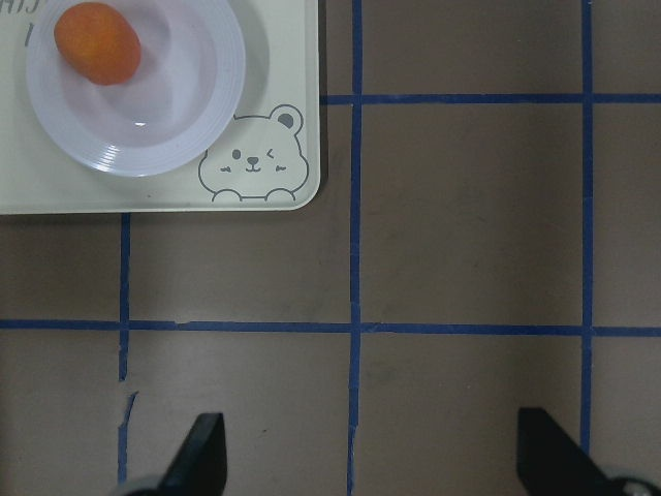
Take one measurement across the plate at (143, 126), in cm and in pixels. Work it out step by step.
Physical span: about 21.6 cm
Edges: (28, 88), (242, 88)
Apparent span = 242 - 28 = 214 px
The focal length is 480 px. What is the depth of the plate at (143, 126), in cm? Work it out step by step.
Distance = focal length * physical span / apparent span = 480 * 21.6 / 214 = 48.4 cm
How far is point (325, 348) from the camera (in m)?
0.503
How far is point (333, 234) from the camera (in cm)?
50.2
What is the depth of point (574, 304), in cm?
49.4
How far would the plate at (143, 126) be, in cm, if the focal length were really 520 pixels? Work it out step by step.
Distance = focal length * physical span / apparent span = 520 * 21.6 / 214 = 52.5 cm
